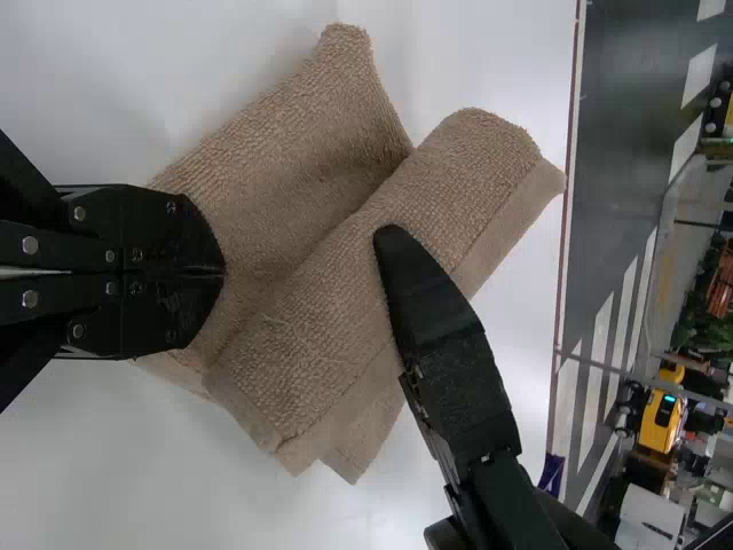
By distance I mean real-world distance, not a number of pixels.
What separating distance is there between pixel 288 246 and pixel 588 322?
4407 millimetres

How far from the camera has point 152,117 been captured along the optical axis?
0.176 m

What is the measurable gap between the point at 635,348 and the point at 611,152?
4085 mm

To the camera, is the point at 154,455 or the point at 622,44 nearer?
the point at 154,455

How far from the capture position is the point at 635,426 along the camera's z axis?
6.552m

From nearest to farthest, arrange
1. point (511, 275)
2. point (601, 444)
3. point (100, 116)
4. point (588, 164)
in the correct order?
point (100, 116) → point (511, 275) → point (588, 164) → point (601, 444)

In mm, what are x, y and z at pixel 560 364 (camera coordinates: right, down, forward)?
(1603, 777, 3684)

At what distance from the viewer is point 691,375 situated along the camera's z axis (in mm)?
8449

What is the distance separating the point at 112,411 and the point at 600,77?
3540 mm

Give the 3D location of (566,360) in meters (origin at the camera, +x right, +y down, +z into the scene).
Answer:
(1.722, 0.771, 3.843)

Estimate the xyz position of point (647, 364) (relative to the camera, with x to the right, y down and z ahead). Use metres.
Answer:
(4.584, 1.536, 7.247)

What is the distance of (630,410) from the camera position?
649.1 cm

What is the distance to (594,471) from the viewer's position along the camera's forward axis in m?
6.095

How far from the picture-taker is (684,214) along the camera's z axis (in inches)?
250.14

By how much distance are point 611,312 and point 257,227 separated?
5.265m

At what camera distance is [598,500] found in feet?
22.464

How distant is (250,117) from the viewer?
0.198 m

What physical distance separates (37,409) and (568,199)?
3236 mm

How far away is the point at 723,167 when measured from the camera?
8218mm

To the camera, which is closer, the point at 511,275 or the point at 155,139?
the point at 155,139

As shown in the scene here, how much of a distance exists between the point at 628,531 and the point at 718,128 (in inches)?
257.72

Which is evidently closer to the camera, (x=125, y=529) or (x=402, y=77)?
(x=125, y=529)

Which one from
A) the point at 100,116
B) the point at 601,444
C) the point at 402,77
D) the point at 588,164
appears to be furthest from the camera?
the point at 601,444
